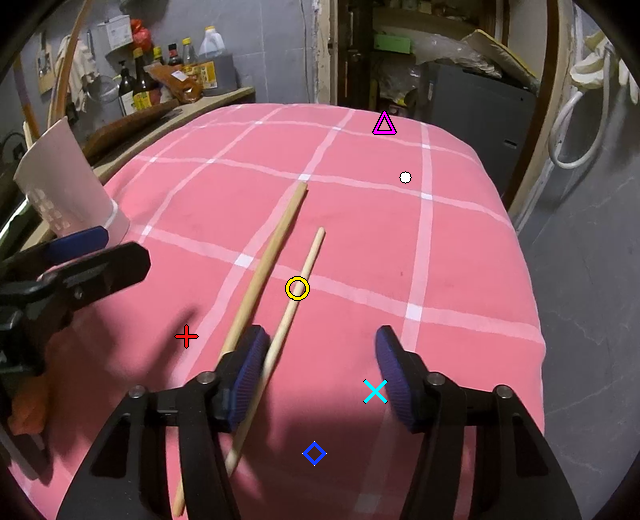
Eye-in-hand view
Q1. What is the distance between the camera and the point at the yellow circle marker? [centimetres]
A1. 13.8 cm

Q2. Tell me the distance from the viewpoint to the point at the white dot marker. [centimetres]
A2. 20.1 cm

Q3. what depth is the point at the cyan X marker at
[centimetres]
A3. 10.2 cm

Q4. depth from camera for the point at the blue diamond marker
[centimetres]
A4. 8.4 cm

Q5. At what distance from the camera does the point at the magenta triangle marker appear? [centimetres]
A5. 28.7 cm

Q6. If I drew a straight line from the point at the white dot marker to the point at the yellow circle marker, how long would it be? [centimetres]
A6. 14.3 cm

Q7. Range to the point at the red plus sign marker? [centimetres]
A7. 12.1 cm

